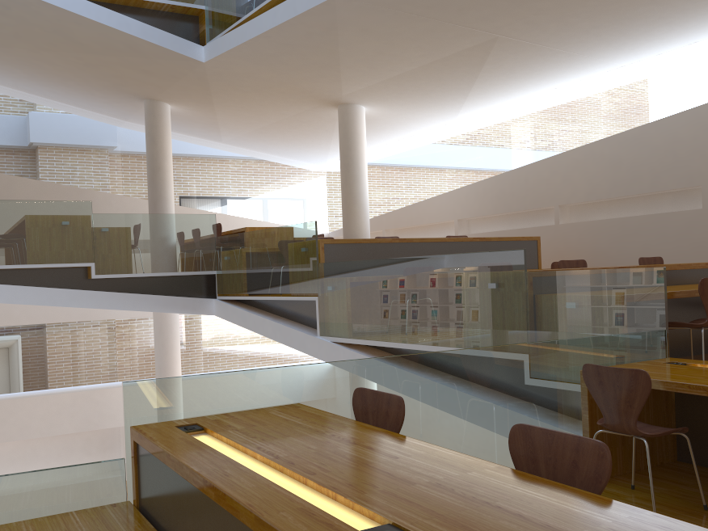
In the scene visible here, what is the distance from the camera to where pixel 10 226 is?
27.5ft

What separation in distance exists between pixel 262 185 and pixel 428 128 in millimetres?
4332

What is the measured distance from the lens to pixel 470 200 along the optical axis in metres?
11.5

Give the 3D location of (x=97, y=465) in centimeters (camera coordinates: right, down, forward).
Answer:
(-105, 81, 289)

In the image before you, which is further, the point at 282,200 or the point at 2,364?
the point at 282,200

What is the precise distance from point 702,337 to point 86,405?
1114 centimetres

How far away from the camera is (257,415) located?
117 inches

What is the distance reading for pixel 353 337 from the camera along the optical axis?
277 inches

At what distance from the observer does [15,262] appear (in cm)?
840

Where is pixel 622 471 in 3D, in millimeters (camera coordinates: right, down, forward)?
(1500, 1151, 4011)

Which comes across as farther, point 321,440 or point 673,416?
point 673,416

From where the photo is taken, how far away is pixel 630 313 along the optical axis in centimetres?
454

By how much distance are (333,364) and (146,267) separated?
6.37m

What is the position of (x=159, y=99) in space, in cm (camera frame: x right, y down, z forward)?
(-321, -275, 1183)

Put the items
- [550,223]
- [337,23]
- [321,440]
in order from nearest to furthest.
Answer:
[321,440], [337,23], [550,223]

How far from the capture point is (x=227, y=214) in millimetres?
14473

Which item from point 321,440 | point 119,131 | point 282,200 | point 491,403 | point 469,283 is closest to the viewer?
point 321,440

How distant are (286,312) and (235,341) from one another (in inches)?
253

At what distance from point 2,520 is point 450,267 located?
3.93 m

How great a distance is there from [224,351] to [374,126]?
220 inches

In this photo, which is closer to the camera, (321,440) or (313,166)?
(321,440)

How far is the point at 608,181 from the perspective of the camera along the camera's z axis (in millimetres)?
9188

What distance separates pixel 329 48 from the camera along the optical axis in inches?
339
